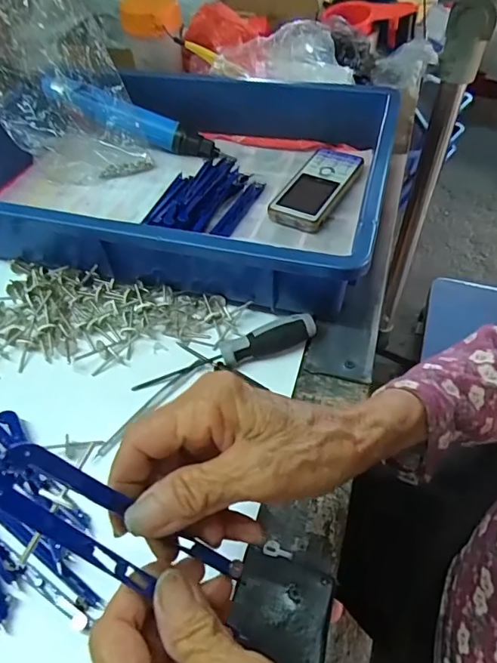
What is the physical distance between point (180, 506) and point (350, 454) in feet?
0.242

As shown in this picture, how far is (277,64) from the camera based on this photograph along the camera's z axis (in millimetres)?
592

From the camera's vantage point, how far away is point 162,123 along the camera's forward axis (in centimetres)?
56.9

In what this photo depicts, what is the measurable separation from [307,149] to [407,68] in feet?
0.843

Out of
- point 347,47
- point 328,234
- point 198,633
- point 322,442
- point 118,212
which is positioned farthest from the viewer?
point 347,47

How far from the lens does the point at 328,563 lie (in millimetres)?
281

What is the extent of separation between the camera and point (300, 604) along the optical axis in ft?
0.848

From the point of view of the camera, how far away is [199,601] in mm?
186

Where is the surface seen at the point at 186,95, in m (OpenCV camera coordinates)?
(-0.077, -0.291, 0.589)

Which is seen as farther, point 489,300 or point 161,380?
point 489,300

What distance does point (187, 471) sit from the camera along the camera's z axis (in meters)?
0.195

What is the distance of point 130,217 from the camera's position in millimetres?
517

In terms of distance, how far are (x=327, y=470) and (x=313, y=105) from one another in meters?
0.475

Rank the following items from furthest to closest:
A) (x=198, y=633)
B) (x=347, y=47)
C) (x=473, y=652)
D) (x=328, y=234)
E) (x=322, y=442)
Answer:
(x=347, y=47) → (x=328, y=234) → (x=473, y=652) → (x=322, y=442) → (x=198, y=633)

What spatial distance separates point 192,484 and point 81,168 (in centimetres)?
47.4

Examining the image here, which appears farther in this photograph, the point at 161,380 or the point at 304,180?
the point at 304,180

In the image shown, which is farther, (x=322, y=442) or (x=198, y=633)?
(x=322, y=442)

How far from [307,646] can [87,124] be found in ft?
1.800

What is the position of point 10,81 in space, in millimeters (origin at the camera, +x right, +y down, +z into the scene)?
(-261, -274, 523)

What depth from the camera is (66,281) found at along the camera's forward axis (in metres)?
0.436

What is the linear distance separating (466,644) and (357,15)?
0.802 metres

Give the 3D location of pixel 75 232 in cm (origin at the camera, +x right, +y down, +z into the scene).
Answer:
(-14.1, -8.1, 39.1)

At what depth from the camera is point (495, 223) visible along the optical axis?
1581 mm
